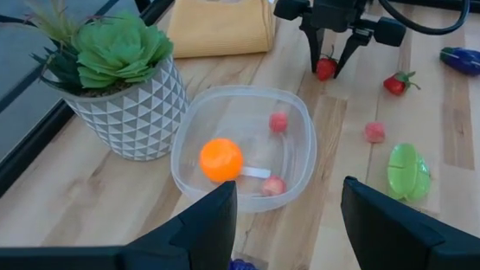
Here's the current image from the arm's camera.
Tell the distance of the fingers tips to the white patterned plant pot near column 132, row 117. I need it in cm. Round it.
roughly 26 cm

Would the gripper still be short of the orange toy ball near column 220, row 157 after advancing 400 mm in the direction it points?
no

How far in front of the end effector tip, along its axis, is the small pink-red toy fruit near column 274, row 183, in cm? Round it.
roughly 21 cm

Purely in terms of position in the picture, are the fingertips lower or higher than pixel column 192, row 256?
higher

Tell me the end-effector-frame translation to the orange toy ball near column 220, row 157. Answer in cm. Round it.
6 cm to the left / 7 cm down / 21 cm forward

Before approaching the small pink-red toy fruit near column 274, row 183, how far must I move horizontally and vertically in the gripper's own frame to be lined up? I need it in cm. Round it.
1 cm to the right / 11 cm down

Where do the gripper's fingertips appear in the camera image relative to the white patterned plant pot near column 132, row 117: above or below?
below

